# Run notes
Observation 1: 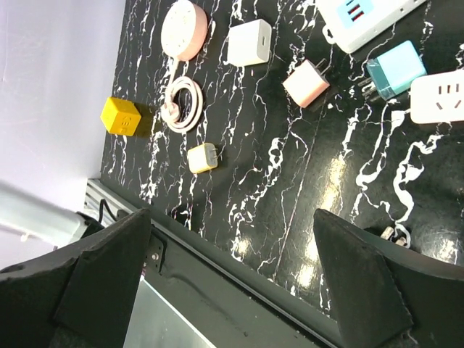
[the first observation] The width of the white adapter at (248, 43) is 0.063 m.
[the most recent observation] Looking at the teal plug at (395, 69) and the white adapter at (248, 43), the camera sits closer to the teal plug.
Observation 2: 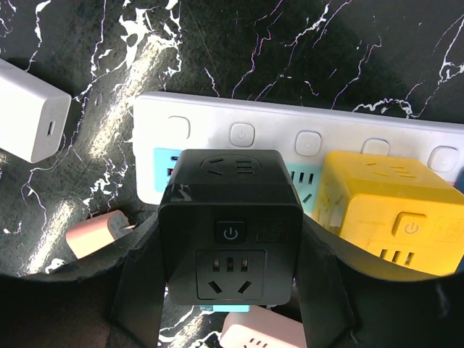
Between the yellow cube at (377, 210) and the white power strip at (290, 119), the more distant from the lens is the white power strip.
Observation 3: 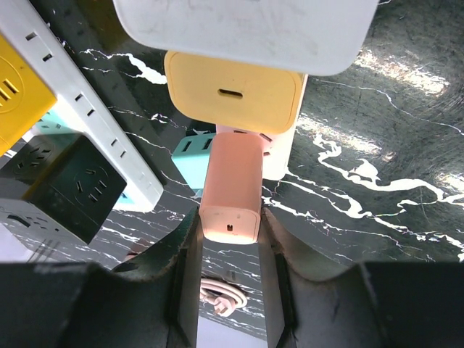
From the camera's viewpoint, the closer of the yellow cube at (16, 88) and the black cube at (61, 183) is the yellow cube.
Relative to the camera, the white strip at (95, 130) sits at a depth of 0.206 m.
